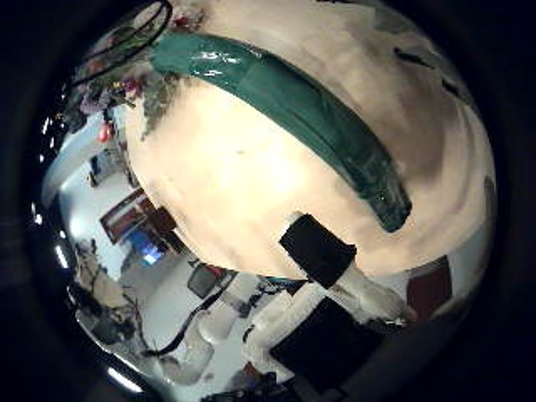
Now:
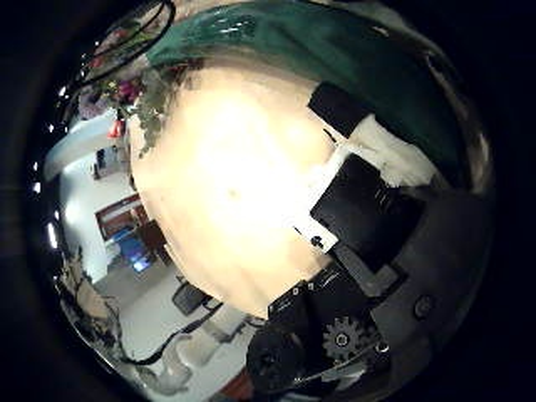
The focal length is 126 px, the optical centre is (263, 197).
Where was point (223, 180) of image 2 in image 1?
[230, 145]
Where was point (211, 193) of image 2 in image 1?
[220, 160]
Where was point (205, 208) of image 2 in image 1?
[214, 176]
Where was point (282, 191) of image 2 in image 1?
[279, 145]
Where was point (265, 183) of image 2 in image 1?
[265, 141]
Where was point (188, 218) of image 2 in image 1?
[198, 191]
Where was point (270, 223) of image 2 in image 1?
[273, 174]
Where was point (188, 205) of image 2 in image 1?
[197, 178]
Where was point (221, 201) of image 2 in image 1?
[230, 165]
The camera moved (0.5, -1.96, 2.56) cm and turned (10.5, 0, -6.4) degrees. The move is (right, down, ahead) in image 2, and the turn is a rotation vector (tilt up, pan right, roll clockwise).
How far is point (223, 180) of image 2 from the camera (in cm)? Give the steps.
Match in image 1: (230, 145)
Lens distortion: small
Corrected for the turn = (230, 145) rotated by (-10.5, 0, 6.4) degrees = (236, 167)
Shift in x = 236 - 223 = 13 px
Pixels from centre = 236 - 263 = -27 px
Depth = (focal length * move right - pixels from centre * move ahead) / shift = (126 * 0.5 - (-27) * 2.56) / 13 = (63 - (-69.12)) / 13 = 132.12 / 13 = 10.2 cm
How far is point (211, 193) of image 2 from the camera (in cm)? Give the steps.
Match in image 1: (220, 160)
Lens distortion: small
Corrected for the turn = (220, 160) rotated by (-10.5, 0, 6.4) degrees = (225, 180)
Shift in x = 225 - 211 = 14 px
Pixels from centre = 225 - 263 = -38 px
Depth = (focal length * move right - pixels from centre * move ahead) / shift = (126 * 0.5 - (-38) * 2.56) / 14 = (63 - (-97.28)) / 14 = 160.28 / 14 = 11.4 cm
